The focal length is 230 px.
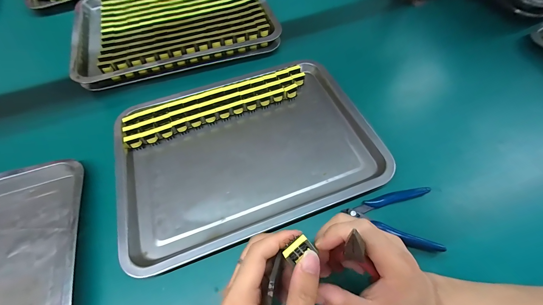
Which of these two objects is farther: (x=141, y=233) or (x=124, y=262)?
(x=141, y=233)

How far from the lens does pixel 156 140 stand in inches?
15.01

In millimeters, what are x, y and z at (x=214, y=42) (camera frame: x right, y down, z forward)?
(-107, -208, 444)

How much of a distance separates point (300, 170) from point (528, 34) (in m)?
0.540

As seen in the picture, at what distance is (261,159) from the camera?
357 millimetres

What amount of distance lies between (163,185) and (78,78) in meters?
0.251

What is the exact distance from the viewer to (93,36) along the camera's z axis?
1.603 feet

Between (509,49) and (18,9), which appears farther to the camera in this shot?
(18,9)

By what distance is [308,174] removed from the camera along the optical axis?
340 millimetres

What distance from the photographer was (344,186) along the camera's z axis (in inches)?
13.15

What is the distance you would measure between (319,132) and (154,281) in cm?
30.9

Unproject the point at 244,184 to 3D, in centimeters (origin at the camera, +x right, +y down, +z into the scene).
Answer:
(-3.9, 4.7, 34.1)

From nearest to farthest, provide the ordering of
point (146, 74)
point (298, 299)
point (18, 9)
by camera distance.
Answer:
point (298, 299), point (146, 74), point (18, 9)

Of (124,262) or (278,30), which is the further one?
(278,30)

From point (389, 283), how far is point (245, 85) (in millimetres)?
354

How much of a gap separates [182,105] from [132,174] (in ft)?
0.447

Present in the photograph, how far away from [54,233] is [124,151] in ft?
0.446

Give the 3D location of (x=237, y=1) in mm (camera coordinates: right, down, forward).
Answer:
(-73, -327, 508)

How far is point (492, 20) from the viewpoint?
0.498 meters

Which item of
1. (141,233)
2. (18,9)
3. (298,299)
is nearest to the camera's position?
(298,299)

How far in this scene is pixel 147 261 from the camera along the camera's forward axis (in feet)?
0.940

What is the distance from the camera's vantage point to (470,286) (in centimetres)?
23.2

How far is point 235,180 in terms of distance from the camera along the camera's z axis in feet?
1.136
